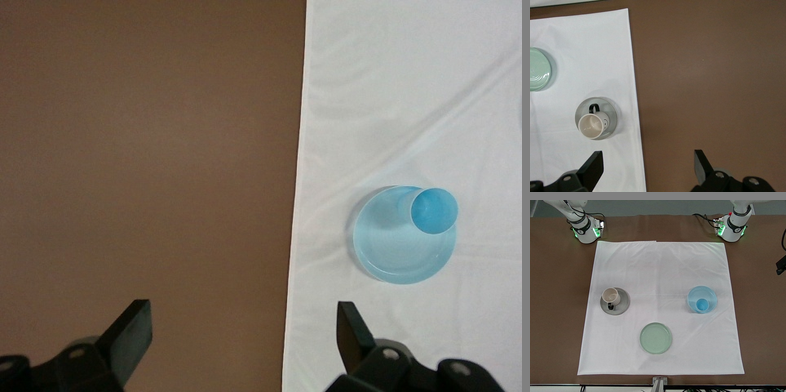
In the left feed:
Question: Not the length, the width: how wide is the cup at pixel <433, 209>?
(1) 6.0 centimeters
(2) 2.2 centimeters
(3) 9.7 centimeters
(4) 3.7 centimeters
Answer: 3

Question: How far does the blue plate at pixel <392, 249> sit from the cup at pixel <433, 209>?
(1) 4.3 centimeters
(2) 6.6 centimeters
(3) 15.4 centimeters
(4) 10.1 centimeters
Answer: 4

